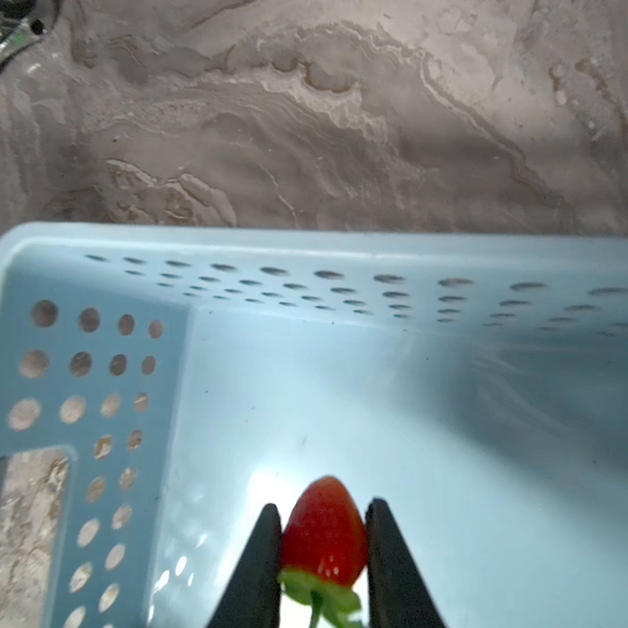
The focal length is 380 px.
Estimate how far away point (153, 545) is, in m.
0.177
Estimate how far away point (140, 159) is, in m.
0.212
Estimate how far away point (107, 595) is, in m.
0.166
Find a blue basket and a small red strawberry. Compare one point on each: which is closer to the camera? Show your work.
Blue basket: at (605, 414), depth ≈ 13.4 cm
Small red strawberry: at (324, 538), depth ≈ 7.7 cm
Compare the depths: 7.7 < 13.4
Closer to the camera: small red strawberry
